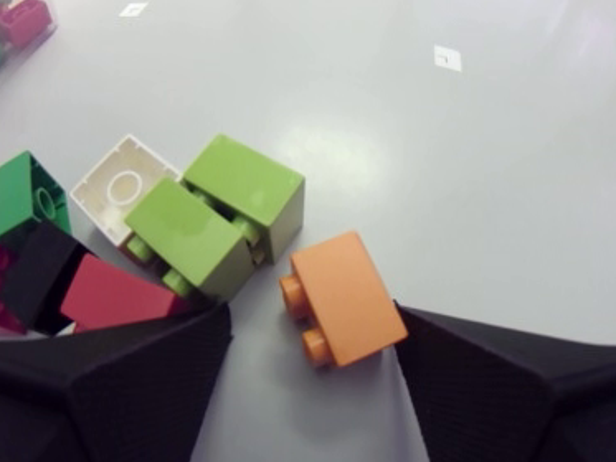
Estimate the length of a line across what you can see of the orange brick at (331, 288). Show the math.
Real size ~ 3.2 cm
Opposite edges: (313, 246), (363, 357)
Apparent size = sqrt((363 - 313)**2 + (357 - 246)**2) = 122 px
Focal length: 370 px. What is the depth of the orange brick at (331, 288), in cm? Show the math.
Distance = focal length * real size / apparent size = 370 * 3.2 / 122 = 9.7 cm
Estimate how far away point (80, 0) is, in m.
0.209
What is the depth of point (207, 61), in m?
0.172
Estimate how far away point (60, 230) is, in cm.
9.5
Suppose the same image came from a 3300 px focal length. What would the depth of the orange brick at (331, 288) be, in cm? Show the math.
Distance = focal length * real size / apparent size = 3300 * 3.2 / 122 = 86.6 cm
